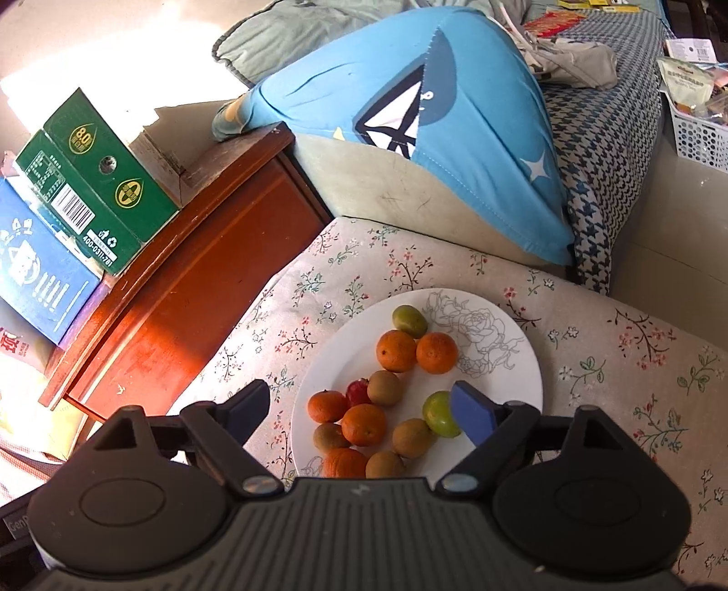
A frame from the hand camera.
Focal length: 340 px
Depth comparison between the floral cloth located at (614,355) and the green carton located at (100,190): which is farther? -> the green carton
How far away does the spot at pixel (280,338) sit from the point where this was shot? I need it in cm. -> 38.1 centimeters
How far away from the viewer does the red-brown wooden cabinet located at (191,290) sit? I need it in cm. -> 39.1 centimeters
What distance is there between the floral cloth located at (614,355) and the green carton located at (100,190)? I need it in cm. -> 48.3 centimeters
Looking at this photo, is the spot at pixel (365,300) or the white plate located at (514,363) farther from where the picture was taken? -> the spot at pixel (365,300)
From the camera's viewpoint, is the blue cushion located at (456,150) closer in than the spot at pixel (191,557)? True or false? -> false
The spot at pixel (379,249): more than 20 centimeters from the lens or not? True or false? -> true
